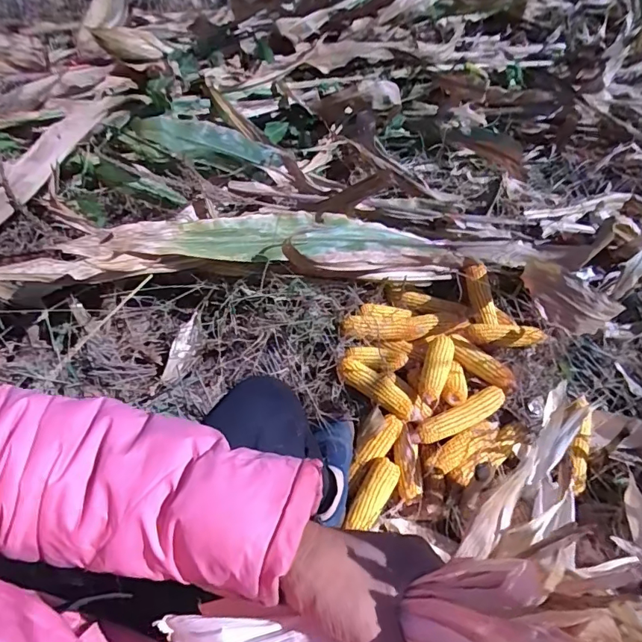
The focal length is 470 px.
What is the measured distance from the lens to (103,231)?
3.102 feet

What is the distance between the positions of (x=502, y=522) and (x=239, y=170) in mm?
1109

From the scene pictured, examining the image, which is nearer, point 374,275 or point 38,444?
point 38,444

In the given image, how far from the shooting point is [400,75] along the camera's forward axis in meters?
1.588

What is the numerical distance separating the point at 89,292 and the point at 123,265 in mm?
119

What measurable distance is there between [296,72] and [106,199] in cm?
74.7

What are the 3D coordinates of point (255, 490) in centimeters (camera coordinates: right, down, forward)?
(-3.7, 9.5, 26.6)

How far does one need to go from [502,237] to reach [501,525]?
3.504 ft

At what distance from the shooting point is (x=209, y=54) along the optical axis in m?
1.426

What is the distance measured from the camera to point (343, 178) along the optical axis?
1456 mm

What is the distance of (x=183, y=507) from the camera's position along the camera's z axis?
262 millimetres

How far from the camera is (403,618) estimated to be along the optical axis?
0.784ft

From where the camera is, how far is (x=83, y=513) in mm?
278

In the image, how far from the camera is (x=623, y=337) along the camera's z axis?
1041 mm

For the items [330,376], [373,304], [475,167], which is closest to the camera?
[330,376]

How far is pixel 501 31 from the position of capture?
2.244m

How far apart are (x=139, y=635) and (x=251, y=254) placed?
0.731m

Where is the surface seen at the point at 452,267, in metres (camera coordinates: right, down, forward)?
(0.303, -0.123, 1.085)

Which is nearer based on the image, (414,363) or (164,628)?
(164,628)

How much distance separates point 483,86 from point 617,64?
0.433m

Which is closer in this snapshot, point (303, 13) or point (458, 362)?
point (458, 362)

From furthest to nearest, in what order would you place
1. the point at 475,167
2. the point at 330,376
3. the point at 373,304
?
the point at 475,167 → the point at 373,304 → the point at 330,376

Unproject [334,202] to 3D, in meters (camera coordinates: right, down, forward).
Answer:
(0.028, -0.257, 1.024)
